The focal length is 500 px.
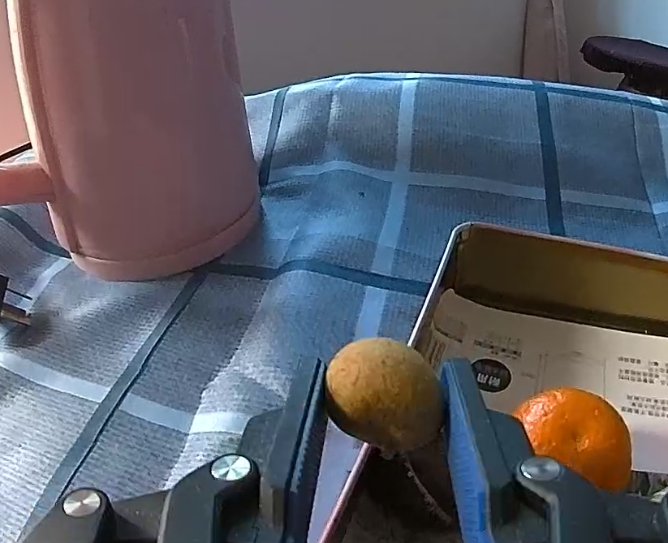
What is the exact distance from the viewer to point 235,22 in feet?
3.426

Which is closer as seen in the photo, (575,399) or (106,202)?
(575,399)

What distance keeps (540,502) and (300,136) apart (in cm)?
33.0

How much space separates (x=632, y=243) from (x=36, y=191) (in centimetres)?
36.0

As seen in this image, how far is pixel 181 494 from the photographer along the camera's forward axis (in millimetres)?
73

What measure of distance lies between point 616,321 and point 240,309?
0.190 metres

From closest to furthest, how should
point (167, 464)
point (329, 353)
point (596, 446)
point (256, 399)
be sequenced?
1. point (596, 446)
2. point (167, 464)
3. point (256, 399)
4. point (329, 353)

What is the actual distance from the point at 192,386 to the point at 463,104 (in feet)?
0.895

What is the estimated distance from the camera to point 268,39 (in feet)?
3.716

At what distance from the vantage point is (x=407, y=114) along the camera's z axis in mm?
348

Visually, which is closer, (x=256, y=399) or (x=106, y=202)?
(x=256, y=399)

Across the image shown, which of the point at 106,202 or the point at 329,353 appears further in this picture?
the point at 106,202

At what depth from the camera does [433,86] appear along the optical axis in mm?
360

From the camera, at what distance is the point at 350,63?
137.6 cm

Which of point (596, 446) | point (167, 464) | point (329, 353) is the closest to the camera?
point (596, 446)

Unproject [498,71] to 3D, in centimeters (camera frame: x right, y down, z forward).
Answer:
(74.7, -91.6, 207.4)

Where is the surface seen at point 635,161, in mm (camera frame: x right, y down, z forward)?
(222, -80, 313)

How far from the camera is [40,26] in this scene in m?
0.194

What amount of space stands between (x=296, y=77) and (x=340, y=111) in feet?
3.226

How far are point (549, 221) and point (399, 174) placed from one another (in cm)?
10.6

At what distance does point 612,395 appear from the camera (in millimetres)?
189

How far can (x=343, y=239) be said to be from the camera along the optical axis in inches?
11.29

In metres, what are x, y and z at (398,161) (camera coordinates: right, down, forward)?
(0.044, -0.076, 0.338)
